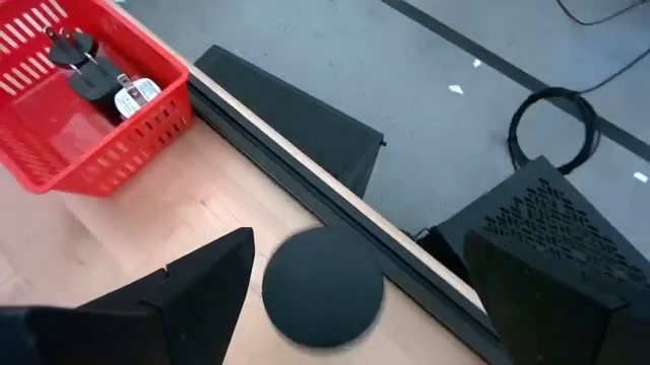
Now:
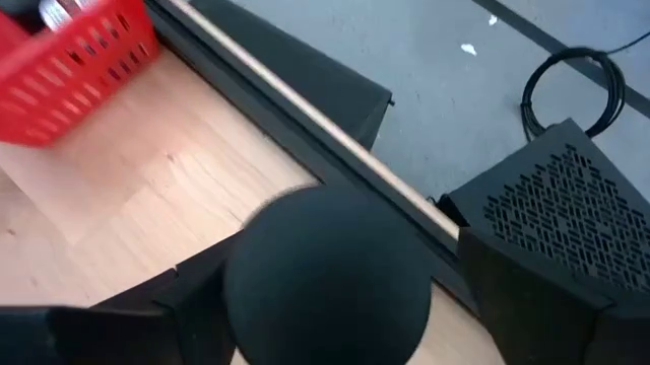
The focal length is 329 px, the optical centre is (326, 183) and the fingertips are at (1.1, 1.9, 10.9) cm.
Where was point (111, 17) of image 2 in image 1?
[166, 103]
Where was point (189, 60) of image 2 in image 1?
[214, 125]
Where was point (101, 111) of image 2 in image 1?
[148, 166]
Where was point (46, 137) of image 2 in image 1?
[109, 189]
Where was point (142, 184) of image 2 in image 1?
[181, 223]
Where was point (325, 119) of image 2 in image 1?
[322, 173]
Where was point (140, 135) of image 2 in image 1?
[178, 185]
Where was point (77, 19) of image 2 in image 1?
[145, 108]
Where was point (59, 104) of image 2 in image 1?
[123, 165]
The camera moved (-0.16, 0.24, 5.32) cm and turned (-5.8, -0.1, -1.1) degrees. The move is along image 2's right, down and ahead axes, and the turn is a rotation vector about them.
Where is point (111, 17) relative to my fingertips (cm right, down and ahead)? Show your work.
In image 1: (166, 103)
Lens distortion: small
With the camera's turn undone = (166, 103) rotated by (5.8, 0.1, 1.1) degrees = (164, 64)
Shift in x = 164 - 111 = 53 px
Pixels from centre = 164 - 326 = -162 px
Depth = (focal length × move right - pixels from centre × move ahead) / shift = (329 × (-0.16) - (-162) × 5.32) / 53 = (-52.64 - (-861.84)) / 53 = 809.2 / 53 = 15.3 cm
Right of the camera ≈ -10.2 cm
Down from the camera ≈ -7.8 cm
From the fingertips = (right, down, depth) - fingertips = (-10.2, -7.8, 15.3) - (1.1, 1.9, 10.9) = (-11.3, -9.7, 4.4) cm
Between the fingers? no
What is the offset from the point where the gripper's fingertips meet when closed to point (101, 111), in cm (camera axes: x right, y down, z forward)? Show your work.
In image 1: (148, 166)
Lens distortion: small
With the camera's turn undone = (148, 166) rotated by (5.8, 0.1, 1.1) degrees = (147, 129)
Shift in x = 147 - 101 = 46 px
Pixels from centre = 147 - 326 = -179 px
Depth = (focal length × move right - pixels from centre × move ahead) / shift = (329 × (-0.16) - (-179) × 5.32) / 46 = (-52.64 - (-952.28)) / 46 = 899.64 / 46 = 19.6 cm
Right of the camera ≈ -13.6 cm
Down from the camera ≈ -4.4 cm
From the fingertips = (right, down, depth) - fingertips = (-13.6, -4.4, 19.6) - (1.1, 1.9, 10.9) = (-14.7, -6.3, 8.7) cm
Between the fingers? no
